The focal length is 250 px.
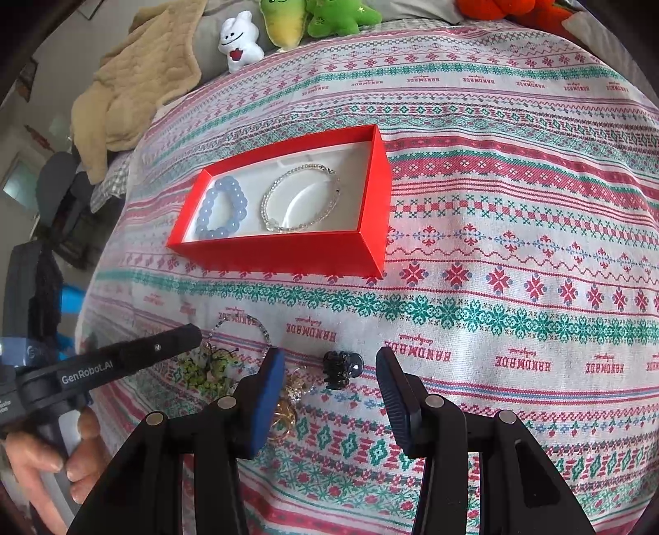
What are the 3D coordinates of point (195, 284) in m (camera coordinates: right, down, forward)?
(-0.137, -0.006, 0.231)

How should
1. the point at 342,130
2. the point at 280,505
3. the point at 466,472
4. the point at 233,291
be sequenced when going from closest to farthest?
the point at 466,472 < the point at 280,505 < the point at 342,130 < the point at 233,291

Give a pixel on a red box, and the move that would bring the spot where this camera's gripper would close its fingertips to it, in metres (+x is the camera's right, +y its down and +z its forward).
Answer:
(288, 251), offset (-0.028, -0.061, 0.026)

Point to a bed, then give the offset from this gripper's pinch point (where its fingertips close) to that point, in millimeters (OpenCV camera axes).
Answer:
(514, 230), offset (124, -77, 8)

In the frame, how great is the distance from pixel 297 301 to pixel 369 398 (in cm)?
8.0

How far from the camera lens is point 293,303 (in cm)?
17.4

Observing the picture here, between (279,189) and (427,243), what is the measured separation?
0.382 ft

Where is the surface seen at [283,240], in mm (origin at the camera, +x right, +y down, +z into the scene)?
(-27, -28, 142)

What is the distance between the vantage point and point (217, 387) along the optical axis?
0.180m

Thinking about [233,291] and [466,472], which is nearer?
[466,472]

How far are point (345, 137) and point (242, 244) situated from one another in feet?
0.346

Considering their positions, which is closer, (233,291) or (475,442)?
(475,442)

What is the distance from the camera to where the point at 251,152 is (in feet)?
0.623

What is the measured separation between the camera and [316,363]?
0.523ft

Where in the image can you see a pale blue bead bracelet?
(220, 205)

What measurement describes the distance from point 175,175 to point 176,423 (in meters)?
0.395

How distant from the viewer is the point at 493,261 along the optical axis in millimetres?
134

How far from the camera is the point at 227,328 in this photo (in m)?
0.198

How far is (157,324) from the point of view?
22.7cm

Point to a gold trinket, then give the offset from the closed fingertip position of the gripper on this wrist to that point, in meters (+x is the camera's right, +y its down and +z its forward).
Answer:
(284,416), offset (-0.031, 0.046, 0.020)

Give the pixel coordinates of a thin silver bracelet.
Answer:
(300, 197)

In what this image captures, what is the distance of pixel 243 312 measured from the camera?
194 mm
